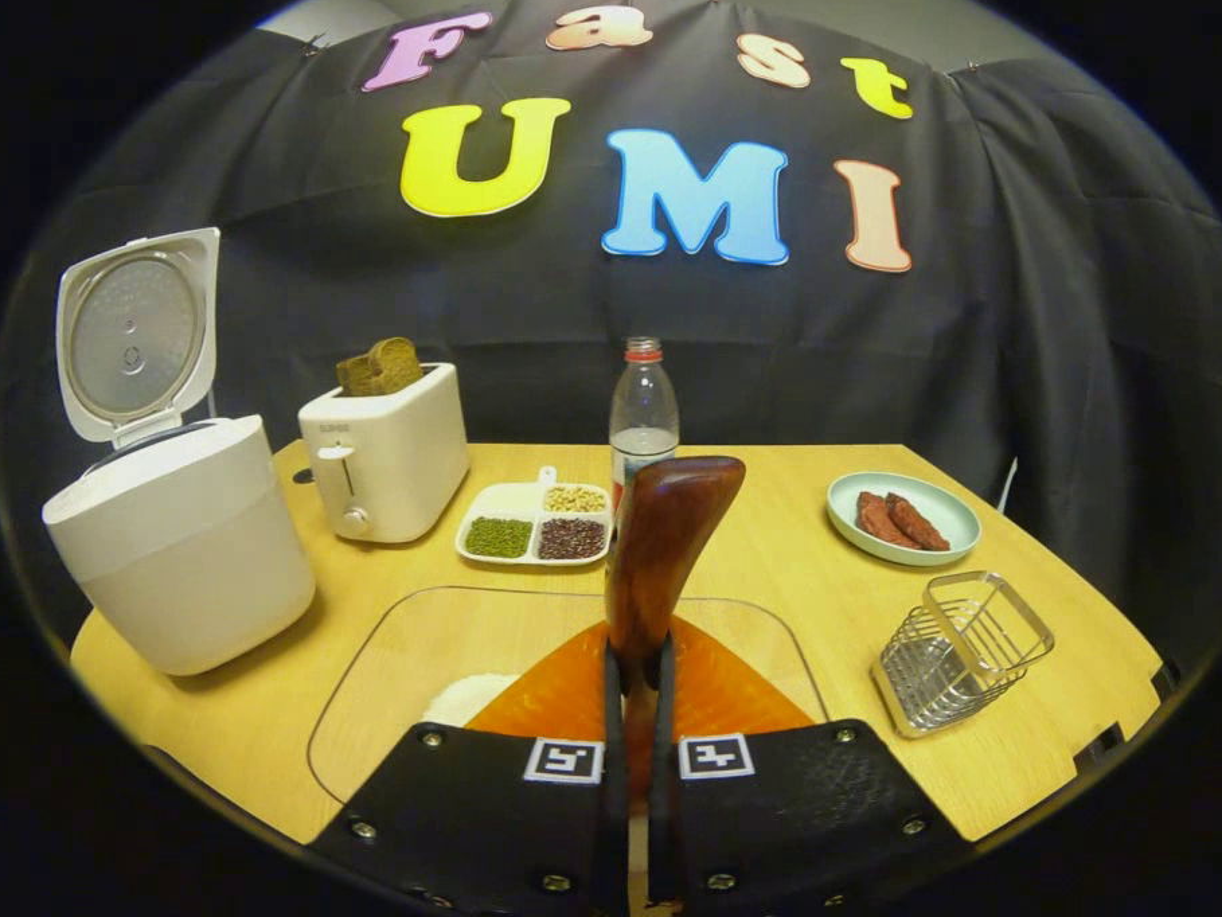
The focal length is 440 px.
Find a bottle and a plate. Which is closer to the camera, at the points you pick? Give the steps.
Bottle: at (647, 408), depth ~ 37.4 cm
Plate: at (933, 502), depth ~ 48.1 cm
Comparison: 37.4 < 48.1
Closer: bottle
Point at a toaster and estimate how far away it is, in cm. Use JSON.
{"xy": [390, 457], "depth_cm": 37.6}
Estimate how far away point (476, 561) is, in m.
0.408
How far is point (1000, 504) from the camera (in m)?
0.715
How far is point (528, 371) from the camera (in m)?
0.788
